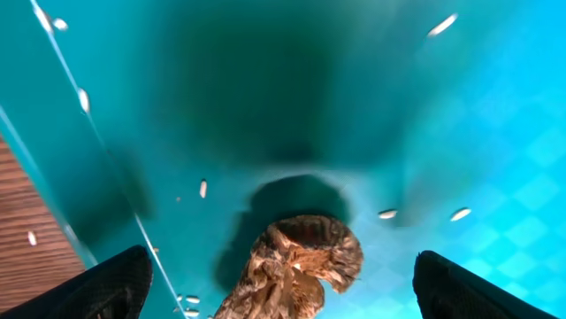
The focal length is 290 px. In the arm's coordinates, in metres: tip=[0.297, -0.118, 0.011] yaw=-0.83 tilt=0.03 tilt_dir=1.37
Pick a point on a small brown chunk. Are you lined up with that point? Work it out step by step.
Small brown chunk: at (305, 252)
Where the gripper would land: (281, 258)
Error right in the picture: about 0.008 m
Error up in the picture: about 0.001 m
Picture right, in the arm's axes = (cos(yaw), sin(yaw)) = (cos(-0.83), sin(-0.83)) = (0.675, -0.738)
Picture up, in the arm's axes = (-sin(yaw), cos(yaw)) = (0.738, 0.675)
Move = error right * picture right + error up * picture up = 0.008 * (0.675, -0.738) + 0.001 * (0.738, 0.675) = (0.006, -0.005) m
Target = tip + move = (0.297, -0.118) + (0.006, -0.005) = (0.303, -0.123) m
Length of the move = sqrt(0.006^2 + (-0.005)^2) = 0.008 m
Lined up (within 0.02 m)? 0.008 < 0.02, so yes
